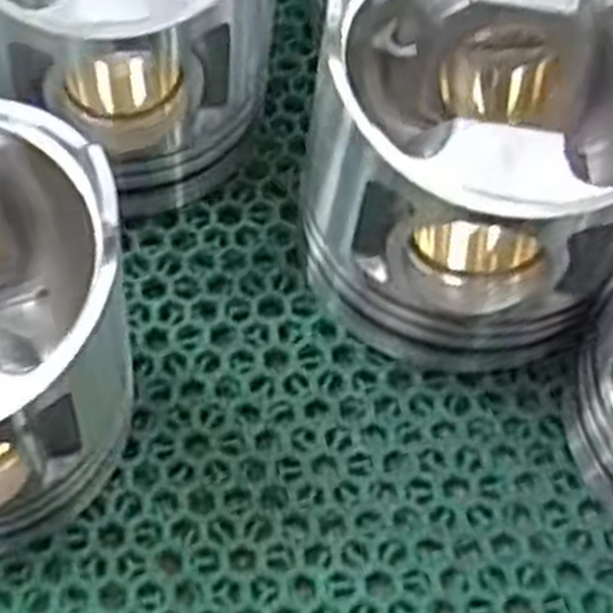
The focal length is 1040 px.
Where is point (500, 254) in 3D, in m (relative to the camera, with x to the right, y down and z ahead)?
(0.057, -0.014, 0.328)

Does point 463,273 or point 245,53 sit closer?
point 463,273

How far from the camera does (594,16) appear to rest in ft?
1.14

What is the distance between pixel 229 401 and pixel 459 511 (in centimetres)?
8.4

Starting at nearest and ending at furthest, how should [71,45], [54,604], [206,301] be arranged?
[54,604] < [71,45] < [206,301]

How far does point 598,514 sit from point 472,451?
0.04 meters

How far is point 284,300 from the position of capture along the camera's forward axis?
0.38m

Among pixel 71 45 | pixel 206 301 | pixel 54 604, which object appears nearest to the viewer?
pixel 54 604

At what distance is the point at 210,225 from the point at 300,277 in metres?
0.04

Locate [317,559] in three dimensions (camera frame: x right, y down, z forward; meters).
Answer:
(0.004, 0.080, 0.325)

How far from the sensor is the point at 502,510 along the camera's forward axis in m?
0.34

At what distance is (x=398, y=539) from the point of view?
1.087 feet

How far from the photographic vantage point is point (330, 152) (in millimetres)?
335

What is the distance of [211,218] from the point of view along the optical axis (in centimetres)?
39.4

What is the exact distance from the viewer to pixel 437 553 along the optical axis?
0.33m

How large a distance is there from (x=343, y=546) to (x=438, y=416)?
5.9cm

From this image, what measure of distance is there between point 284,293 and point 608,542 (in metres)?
0.14

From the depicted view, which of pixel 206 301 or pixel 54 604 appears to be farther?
pixel 206 301

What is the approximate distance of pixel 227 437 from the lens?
1.138 feet

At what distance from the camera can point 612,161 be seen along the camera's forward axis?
14.31 inches

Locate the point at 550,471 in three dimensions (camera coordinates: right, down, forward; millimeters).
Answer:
(79, 55, 351)

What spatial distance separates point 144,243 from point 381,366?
3.84 inches

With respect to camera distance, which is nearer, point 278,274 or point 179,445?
point 179,445
